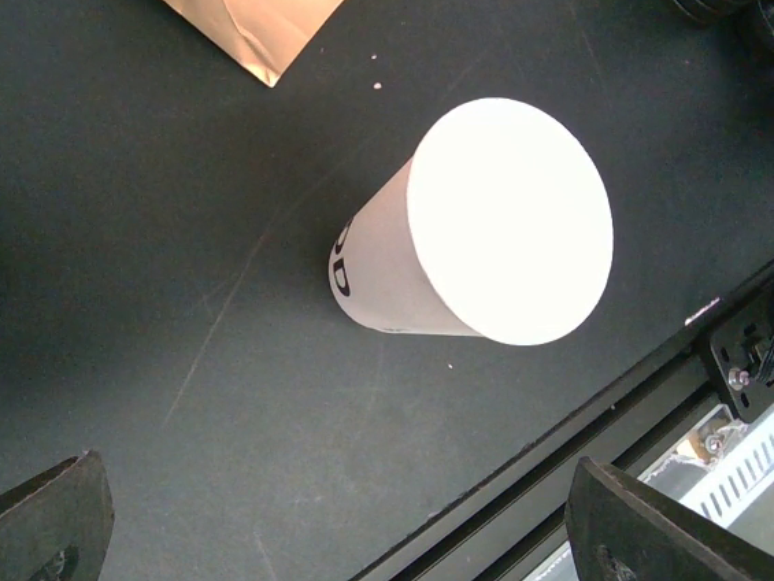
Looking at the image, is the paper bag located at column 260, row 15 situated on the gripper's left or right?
Left.
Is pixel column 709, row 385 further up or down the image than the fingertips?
Up.
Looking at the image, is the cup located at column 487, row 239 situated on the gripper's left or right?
Right.
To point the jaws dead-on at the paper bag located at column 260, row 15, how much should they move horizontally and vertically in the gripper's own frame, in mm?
Left: 37 mm, up: 84 mm.
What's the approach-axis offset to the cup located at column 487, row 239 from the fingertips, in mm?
104 mm.
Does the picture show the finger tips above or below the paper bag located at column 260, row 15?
Below.
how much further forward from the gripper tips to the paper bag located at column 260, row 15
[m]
0.194 m.
